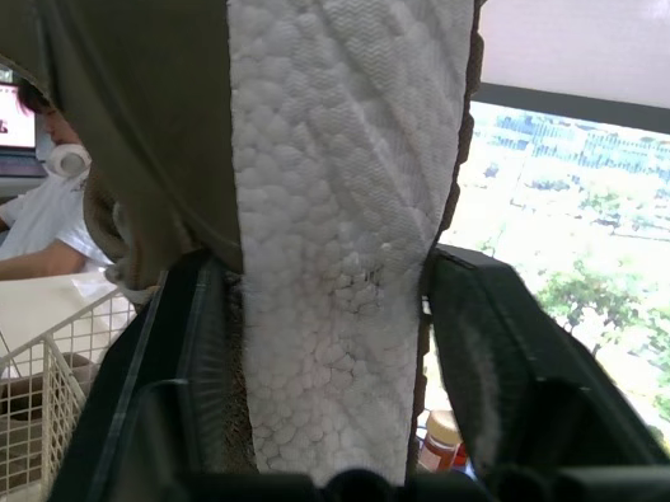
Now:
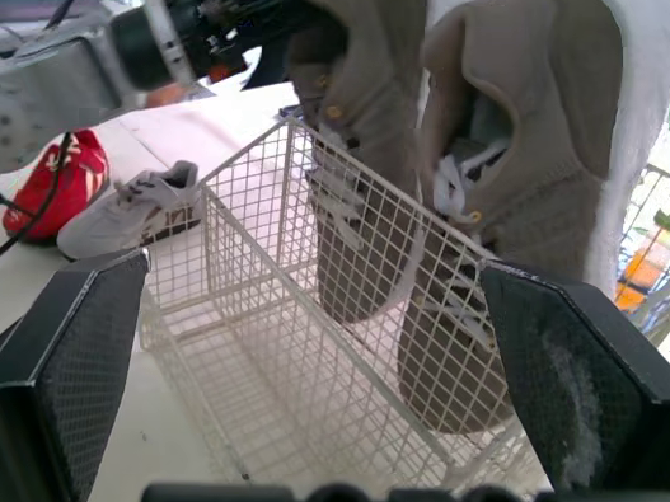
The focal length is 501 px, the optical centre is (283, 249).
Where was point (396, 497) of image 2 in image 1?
on the gripper
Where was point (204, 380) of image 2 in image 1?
out of view
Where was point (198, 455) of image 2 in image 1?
out of view
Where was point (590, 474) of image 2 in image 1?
on the gripper
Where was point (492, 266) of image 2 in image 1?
on the gripper
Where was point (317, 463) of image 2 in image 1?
out of view
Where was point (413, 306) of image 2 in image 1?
out of view
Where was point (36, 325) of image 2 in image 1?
on the gripper
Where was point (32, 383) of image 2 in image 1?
on the gripper
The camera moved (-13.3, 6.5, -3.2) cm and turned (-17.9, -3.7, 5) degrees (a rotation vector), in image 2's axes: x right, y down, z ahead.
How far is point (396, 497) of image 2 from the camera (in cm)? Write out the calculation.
Match in image 1: it moves with the camera, so can't triangulate
Estimated depth ≈ 5.0 cm
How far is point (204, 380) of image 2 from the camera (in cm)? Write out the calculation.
Match in image 1: out of view, so can't triangulate
Estimated depth ≈ 39.0 cm
